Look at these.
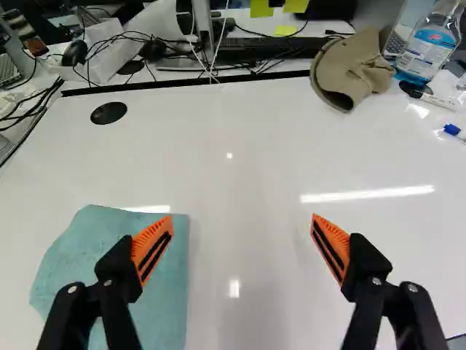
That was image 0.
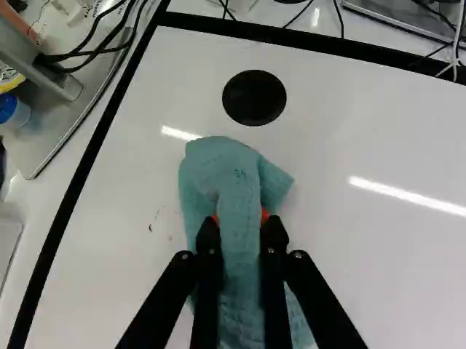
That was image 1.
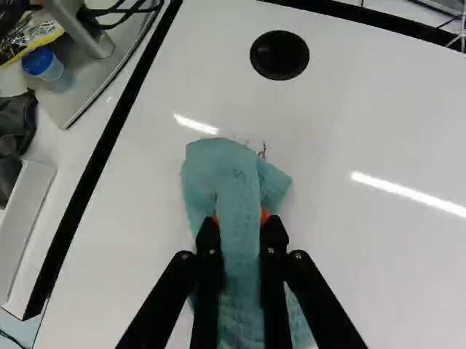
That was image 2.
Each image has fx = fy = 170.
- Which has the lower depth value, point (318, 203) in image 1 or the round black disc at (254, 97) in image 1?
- point (318, 203) in image 1
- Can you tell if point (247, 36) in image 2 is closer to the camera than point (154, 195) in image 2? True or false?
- false
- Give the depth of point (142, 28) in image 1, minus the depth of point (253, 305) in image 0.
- 112 millimeters
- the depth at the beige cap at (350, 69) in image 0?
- about 453 millimeters
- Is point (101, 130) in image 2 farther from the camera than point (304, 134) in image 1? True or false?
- true
